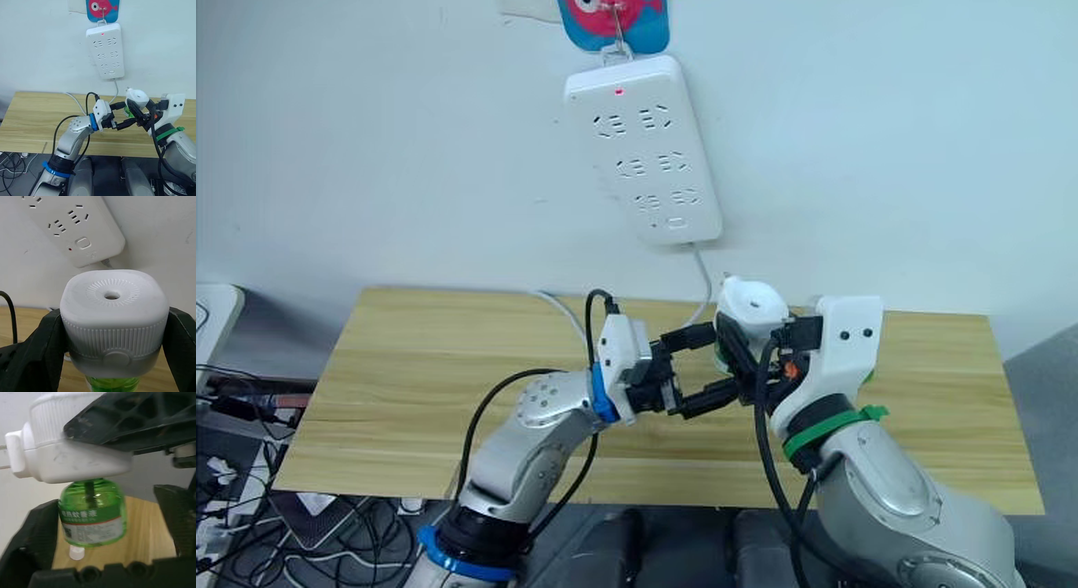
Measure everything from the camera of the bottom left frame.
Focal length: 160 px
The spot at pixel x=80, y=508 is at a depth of 8 cm.
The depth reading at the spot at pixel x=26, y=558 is 6 cm.
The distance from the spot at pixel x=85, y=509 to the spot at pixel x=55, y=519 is 2 cm.
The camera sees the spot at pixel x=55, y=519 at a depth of 9 cm.
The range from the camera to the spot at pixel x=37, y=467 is 8 cm.
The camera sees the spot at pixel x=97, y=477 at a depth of 8 cm.
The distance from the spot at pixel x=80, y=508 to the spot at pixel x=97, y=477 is 2 cm.
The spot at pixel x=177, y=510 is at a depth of 8 cm.
